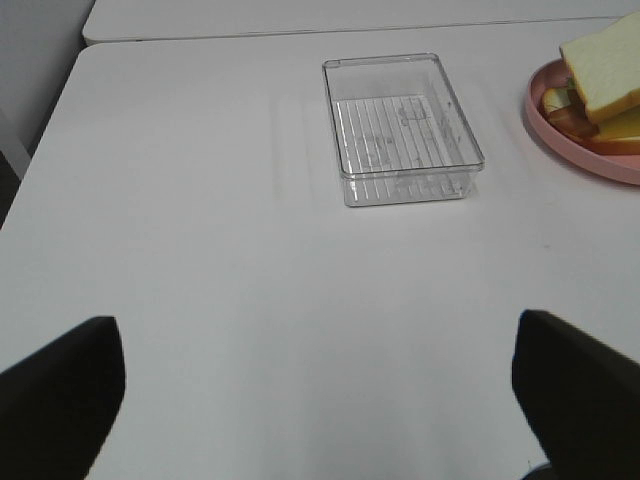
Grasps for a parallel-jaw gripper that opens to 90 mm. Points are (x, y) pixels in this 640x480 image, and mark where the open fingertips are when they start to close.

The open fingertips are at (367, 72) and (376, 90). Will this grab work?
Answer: Yes

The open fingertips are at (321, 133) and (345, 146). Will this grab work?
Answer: No

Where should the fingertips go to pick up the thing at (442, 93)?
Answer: [[420, 118], [482, 138]]

